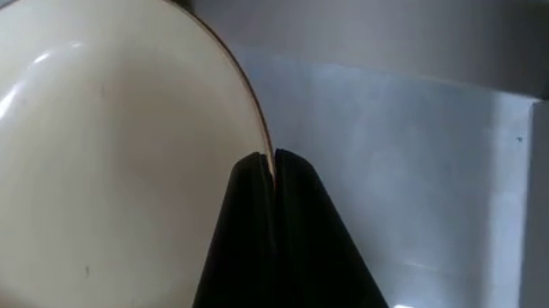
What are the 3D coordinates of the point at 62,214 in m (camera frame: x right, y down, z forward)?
(-0.082, 0.024, 0.170)

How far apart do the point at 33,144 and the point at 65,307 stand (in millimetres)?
65

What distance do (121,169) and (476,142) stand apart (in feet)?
1.906

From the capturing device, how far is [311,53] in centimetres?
55.1

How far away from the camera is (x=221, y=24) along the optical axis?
56.1 centimetres

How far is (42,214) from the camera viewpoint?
0.170 m

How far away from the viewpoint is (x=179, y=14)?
14.8 centimetres

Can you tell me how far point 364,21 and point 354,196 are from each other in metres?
0.251

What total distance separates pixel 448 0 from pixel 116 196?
0.473 metres

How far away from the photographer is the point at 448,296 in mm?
655

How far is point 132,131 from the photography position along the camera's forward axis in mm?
167

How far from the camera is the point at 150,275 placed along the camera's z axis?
0.535ft

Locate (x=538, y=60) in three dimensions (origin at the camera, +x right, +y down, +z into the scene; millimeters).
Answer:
(284, -101, 515)

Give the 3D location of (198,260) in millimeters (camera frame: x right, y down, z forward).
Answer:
(-27, 38, 160)

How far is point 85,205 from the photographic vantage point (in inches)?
6.67

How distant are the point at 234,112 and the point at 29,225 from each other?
0.094m

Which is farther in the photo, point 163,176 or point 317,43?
point 317,43

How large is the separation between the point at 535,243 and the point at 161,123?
18.89 inches

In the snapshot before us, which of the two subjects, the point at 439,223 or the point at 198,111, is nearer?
the point at 198,111

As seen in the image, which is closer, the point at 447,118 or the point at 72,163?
the point at 72,163

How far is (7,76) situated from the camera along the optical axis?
0.169 meters
